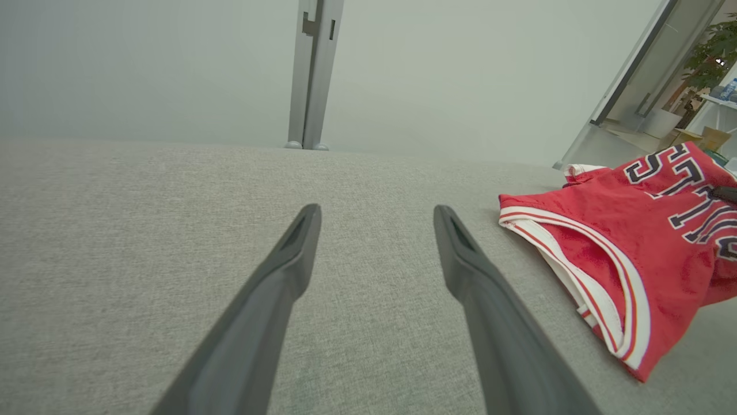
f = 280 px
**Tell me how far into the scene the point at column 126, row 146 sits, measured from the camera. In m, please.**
0.283 metres

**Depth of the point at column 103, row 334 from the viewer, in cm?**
13.3 centimetres

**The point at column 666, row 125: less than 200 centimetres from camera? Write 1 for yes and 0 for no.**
0

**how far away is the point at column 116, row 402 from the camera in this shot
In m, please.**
0.114 metres

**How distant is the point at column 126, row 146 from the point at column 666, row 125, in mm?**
4828 millimetres

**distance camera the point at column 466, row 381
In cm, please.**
16.0 centimetres

